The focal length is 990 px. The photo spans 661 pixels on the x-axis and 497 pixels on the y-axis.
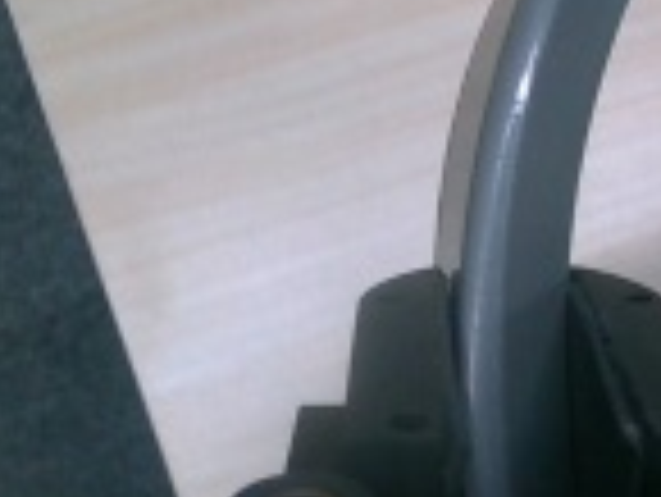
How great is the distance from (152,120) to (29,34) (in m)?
0.048

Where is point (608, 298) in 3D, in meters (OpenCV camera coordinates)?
(0.027, 0.005, 0.094)

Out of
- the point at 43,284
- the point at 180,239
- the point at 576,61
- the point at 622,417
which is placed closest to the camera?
the point at 622,417

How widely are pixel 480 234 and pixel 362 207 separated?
21.0cm

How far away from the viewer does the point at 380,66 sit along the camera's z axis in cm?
31.9

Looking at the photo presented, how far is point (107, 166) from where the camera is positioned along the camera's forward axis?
1.008 ft

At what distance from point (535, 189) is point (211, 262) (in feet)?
0.688

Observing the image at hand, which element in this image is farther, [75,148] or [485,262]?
[75,148]

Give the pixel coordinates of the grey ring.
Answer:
[517, 175]

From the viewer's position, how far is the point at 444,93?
316 mm

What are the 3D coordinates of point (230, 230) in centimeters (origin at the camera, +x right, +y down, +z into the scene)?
(-2.9, -0.5, 30.2)

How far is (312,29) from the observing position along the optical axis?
32.2cm

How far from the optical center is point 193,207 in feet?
0.997

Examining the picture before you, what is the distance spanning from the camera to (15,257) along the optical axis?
38.53 inches

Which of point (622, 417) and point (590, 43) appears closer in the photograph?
point (622, 417)

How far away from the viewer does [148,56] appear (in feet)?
1.042

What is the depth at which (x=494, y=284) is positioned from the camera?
9.4 cm

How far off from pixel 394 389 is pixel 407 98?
242 millimetres
